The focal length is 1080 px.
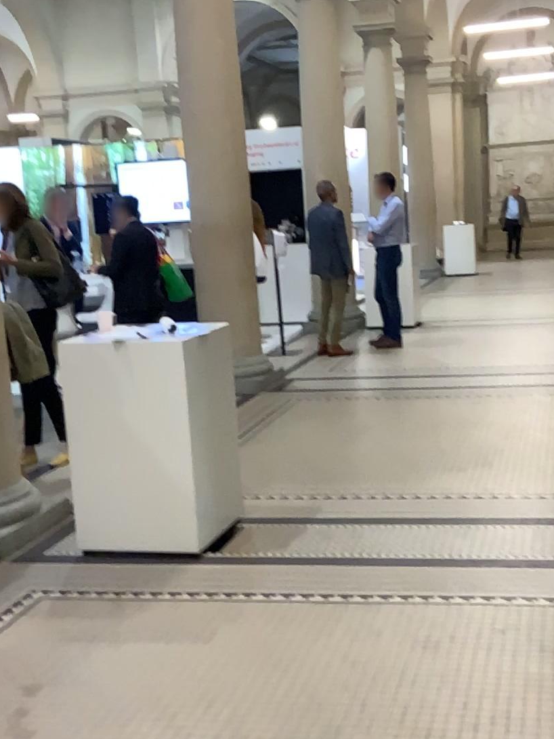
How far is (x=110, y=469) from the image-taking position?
495 cm

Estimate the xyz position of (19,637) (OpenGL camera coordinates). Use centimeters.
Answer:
(-97, -101, -414)

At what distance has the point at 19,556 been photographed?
5082 mm

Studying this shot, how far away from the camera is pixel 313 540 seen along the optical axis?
16.2ft

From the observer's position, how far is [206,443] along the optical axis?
5.02m

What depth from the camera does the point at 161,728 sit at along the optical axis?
3.29 m

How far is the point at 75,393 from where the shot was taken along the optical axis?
4.97m

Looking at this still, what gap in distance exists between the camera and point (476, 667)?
351cm

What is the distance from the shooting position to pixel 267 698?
11.3ft

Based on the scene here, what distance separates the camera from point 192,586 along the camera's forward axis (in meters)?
4.55
